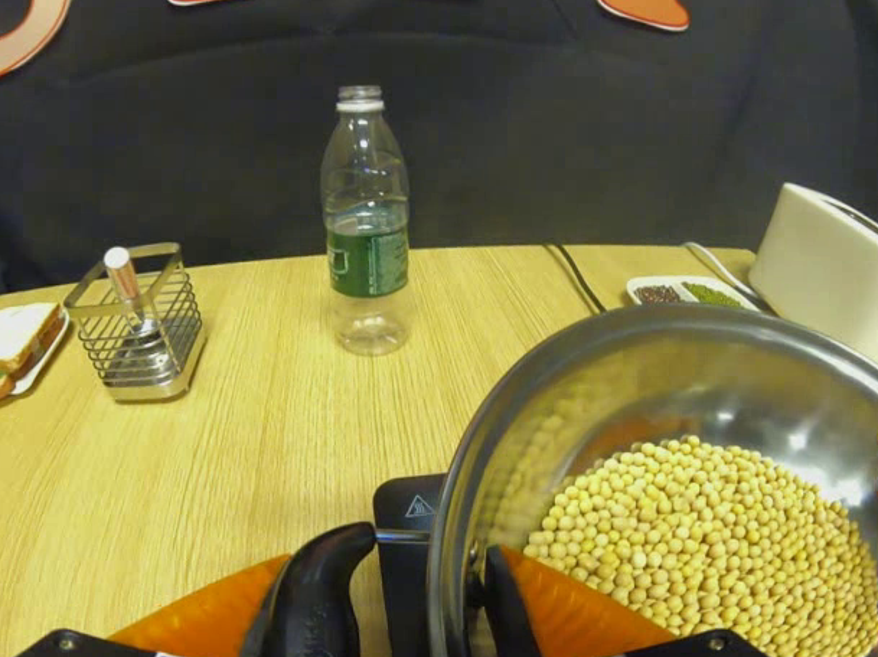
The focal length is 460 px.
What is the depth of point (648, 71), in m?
0.399
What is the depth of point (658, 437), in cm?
20.3
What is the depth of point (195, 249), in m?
0.575
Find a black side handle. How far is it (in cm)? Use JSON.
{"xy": [312, 653], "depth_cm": 8.6}
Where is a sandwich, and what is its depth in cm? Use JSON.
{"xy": [5, 346], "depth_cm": 32.7}
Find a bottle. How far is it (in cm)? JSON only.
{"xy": [364, 163], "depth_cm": 29.0}
